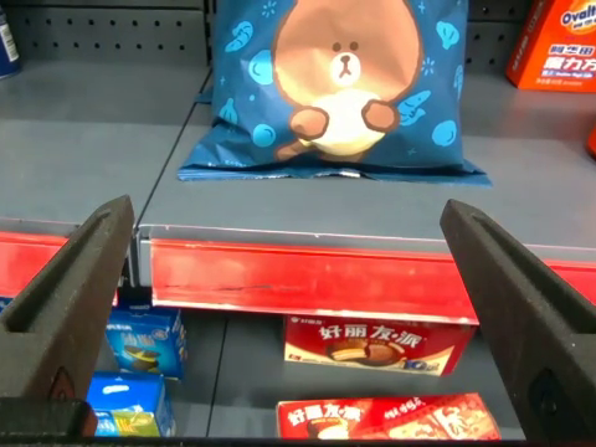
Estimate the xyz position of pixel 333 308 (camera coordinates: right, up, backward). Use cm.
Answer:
(2.0, -5.0, -24.1)

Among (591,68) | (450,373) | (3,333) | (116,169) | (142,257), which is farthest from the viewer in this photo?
(450,373)

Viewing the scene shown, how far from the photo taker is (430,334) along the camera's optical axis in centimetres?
56.2

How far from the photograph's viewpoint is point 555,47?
0.423 m

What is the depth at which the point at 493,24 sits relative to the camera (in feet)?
1.509

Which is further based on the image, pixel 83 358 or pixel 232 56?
pixel 232 56

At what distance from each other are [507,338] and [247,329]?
0.577 meters

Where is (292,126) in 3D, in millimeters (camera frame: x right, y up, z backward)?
(-4, 60, -247)

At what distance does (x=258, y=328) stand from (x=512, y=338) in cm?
57.9

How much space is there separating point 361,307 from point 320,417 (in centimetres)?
27.6

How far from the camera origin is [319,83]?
24.1cm

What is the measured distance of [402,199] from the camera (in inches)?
10.75

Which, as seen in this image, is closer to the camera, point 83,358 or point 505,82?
point 83,358

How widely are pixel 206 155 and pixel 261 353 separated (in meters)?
0.417

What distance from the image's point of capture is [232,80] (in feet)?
0.823

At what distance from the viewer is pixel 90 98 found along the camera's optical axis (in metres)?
0.378

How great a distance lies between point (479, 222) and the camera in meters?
0.112

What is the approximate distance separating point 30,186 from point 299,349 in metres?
0.437

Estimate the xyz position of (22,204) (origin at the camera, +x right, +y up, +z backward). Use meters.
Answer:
(-0.182, 0.013, -0.251)

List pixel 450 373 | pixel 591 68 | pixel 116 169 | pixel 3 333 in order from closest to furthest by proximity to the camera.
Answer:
1. pixel 3 333
2. pixel 116 169
3. pixel 591 68
4. pixel 450 373

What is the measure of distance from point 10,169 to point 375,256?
268 mm

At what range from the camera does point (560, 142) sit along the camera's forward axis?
1.149 feet

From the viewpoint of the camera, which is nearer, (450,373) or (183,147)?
(183,147)
